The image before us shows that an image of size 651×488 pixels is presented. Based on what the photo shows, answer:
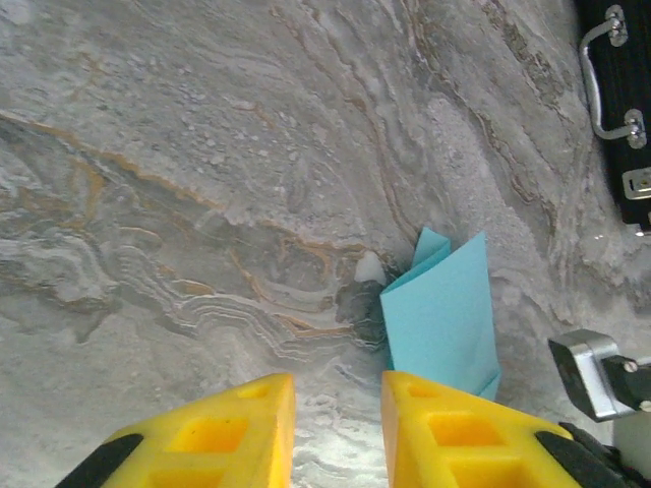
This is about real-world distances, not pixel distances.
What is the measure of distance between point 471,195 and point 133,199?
20.9 centimetres

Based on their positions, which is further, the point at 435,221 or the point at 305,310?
the point at 435,221

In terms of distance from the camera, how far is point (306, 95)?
0.201 meters

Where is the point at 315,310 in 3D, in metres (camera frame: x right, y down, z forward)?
(-0.007, 0.032, 0.194)

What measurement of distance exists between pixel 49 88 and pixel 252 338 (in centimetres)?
12.2

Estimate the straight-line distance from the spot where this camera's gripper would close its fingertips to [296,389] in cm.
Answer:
9.9

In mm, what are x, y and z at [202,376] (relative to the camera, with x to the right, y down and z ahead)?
(-52, 54, 162)

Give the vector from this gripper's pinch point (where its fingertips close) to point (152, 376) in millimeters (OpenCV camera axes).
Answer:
(-69, 15, 58)

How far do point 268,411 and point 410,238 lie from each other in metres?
0.176

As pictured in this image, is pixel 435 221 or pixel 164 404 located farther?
pixel 435 221

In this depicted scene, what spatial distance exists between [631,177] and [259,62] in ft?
1.212

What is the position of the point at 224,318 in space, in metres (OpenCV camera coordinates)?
(-0.045, 0.031, 0.169)

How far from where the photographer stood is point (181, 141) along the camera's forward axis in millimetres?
165

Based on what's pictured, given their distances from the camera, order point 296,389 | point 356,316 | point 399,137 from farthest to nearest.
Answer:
point 399,137 → point 356,316 → point 296,389

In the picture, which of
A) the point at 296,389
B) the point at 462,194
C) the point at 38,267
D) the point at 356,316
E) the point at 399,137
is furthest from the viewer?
the point at 462,194

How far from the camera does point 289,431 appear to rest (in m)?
0.089

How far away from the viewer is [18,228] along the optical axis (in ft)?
0.433

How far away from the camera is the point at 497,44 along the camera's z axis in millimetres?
305

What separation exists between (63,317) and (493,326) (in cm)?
24.9

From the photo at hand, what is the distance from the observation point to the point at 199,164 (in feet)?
0.552

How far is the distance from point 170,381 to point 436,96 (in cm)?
22.6

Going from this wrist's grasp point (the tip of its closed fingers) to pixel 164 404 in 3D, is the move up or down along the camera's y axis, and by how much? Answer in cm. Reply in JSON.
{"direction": "down", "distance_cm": 2.7}

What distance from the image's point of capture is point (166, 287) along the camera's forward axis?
0.157 meters

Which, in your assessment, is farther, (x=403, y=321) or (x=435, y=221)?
(x=435, y=221)

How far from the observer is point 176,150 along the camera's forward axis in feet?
0.535

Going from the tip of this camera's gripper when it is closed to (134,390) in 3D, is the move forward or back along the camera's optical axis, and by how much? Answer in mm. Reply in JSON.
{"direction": "forward", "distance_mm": 55}

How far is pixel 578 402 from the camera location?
217 millimetres
